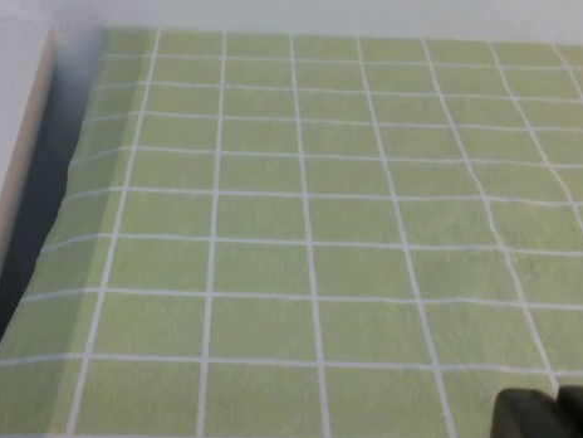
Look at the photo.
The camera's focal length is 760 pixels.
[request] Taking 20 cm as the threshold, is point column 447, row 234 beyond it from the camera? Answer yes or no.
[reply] Yes
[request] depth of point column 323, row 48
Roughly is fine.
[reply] About 61 cm
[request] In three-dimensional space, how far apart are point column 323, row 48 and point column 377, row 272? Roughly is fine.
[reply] About 27 cm
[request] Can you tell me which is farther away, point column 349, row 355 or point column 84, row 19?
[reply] Point column 84, row 19
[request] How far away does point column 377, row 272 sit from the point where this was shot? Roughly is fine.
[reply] About 39 cm
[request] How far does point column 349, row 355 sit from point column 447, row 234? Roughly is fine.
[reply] About 11 cm
